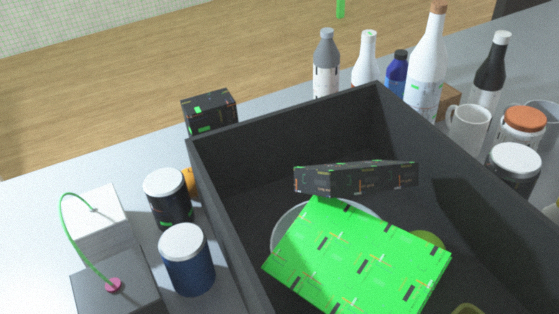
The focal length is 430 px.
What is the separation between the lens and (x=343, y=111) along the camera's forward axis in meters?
0.87

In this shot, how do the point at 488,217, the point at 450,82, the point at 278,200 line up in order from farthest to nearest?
the point at 450,82 > the point at 278,200 > the point at 488,217

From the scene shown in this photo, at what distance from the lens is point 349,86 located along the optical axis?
117.1 cm

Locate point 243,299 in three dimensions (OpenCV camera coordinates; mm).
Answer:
(-57, 227, 690)

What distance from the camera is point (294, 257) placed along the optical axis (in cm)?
63.9

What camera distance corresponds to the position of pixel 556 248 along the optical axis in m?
0.58

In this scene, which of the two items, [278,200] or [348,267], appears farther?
[278,200]

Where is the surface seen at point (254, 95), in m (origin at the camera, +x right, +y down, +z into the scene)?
(-0.131, -0.320, 2.263)

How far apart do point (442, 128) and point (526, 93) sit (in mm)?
275

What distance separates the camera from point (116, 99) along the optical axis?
230.4 cm

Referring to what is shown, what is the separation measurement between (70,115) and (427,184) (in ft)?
6.44

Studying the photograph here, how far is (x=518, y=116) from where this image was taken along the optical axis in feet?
2.81

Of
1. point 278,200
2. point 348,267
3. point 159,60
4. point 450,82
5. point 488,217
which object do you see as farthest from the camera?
point 159,60

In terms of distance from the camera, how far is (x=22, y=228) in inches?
33.60

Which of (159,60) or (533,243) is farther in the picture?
(159,60)

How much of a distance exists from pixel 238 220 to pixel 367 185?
297 millimetres

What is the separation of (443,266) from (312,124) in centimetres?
39.2

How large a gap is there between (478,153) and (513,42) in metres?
0.57

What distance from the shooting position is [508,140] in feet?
2.85

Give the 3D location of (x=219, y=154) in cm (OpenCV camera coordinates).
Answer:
(-11.0, -0.5, 80.2)

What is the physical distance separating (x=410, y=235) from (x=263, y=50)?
7.162ft

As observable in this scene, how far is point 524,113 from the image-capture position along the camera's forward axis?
864 millimetres

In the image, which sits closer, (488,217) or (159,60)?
(488,217)
